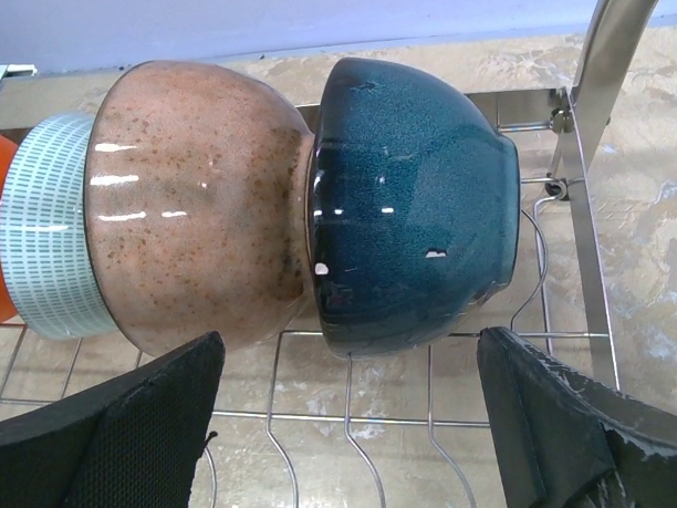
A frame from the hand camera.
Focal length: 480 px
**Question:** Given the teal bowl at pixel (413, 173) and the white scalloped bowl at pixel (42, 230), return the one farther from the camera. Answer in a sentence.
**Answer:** Of the teal bowl at pixel (413, 173) and the white scalloped bowl at pixel (42, 230), the one with the larger depth is the white scalloped bowl.

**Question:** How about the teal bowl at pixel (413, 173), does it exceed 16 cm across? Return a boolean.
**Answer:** false

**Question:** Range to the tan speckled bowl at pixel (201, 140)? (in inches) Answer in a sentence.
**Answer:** The range from the camera to the tan speckled bowl at pixel (201, 140) is 6.3 in.

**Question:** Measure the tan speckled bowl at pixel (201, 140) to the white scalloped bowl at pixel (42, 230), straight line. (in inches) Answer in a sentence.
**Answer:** The distance of the tan speckled bowl at pixel (201, 140) from the white scalloped bowl at pixel (42, 230) is about 3.4 in.

